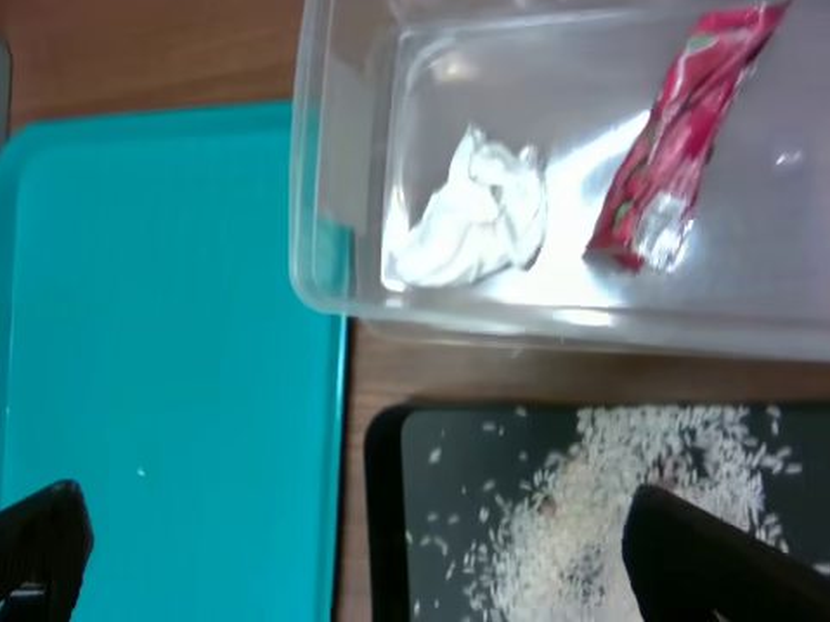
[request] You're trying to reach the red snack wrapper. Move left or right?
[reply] Right
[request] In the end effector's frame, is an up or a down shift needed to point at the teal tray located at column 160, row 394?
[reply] Down
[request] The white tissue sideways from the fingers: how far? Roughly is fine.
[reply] 6 centimetres to the right
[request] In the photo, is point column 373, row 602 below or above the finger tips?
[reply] Below
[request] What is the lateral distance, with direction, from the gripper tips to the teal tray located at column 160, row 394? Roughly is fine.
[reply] 14 centimetres to the left
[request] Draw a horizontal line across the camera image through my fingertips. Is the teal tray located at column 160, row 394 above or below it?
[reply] Above
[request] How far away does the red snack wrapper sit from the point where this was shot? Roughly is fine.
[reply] Approximately 28 centimetres
